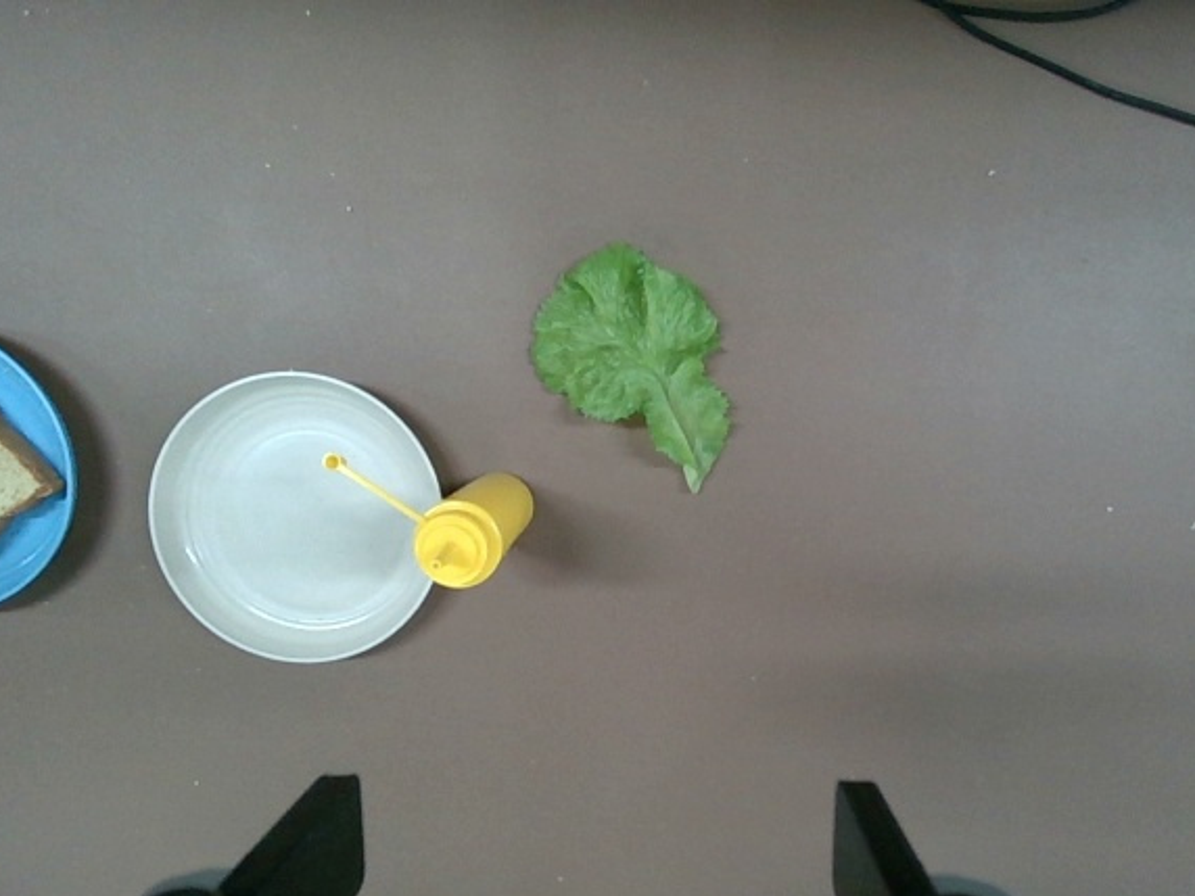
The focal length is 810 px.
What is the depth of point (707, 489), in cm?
57.1
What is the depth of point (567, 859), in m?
0.609
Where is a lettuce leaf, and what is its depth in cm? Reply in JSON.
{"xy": [623, 333], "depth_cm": 54.0}
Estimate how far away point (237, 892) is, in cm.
11.3
